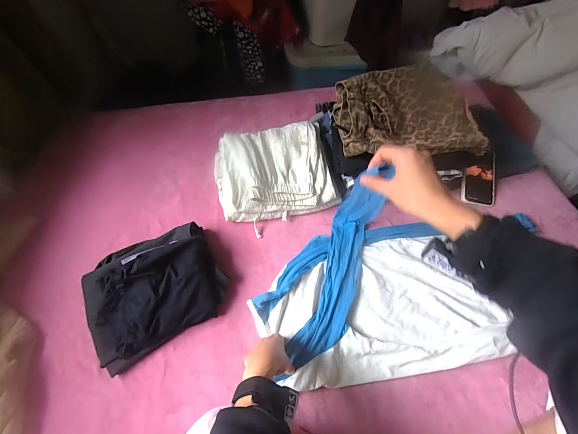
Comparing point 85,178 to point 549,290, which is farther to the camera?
point 85,178

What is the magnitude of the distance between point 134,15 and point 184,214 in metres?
1.181

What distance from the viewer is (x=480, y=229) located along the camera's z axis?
299mm

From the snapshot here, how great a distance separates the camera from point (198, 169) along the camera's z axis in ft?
2.515

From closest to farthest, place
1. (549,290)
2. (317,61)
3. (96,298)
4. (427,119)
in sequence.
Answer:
(549,290) → (96,298) → (427,119) → (317,61)

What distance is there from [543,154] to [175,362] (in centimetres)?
138.6

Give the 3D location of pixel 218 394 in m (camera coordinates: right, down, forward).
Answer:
(-0.125, 0.313, 0.504)

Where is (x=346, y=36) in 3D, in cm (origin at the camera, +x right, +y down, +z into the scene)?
(21.2, -66.9, 105.5)

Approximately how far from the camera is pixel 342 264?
606 millimetres

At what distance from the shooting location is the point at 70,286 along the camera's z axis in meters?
0.599

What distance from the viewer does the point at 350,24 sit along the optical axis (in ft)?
3.306

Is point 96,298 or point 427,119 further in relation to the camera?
point 427,119

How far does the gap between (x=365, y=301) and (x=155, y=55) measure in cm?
153.6

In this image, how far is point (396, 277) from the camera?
1.981 feet

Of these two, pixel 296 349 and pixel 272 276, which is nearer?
pixel 296 349

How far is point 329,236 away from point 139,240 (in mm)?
430

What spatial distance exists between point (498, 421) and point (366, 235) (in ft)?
1.268

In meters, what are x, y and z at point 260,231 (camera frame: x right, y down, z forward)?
(-0.067, 0.034, 0.661)

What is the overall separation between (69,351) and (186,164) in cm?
48.1

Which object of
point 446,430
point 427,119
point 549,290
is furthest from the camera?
point 427,119

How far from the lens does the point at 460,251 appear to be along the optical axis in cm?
31.3

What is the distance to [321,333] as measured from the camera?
540mm

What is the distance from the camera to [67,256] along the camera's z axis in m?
0.624
